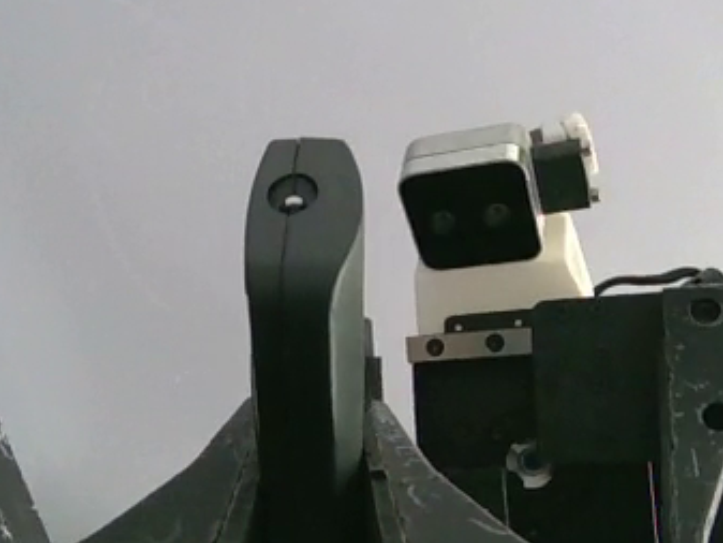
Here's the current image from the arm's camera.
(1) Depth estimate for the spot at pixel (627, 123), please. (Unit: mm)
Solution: 779 millimeters
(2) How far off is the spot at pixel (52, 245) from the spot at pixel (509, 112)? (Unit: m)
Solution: 0.425 meters
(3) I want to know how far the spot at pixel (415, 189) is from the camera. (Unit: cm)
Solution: 28.0 centimeters
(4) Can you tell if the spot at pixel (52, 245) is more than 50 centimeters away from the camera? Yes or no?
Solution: yes
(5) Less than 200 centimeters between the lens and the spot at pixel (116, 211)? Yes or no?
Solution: yes
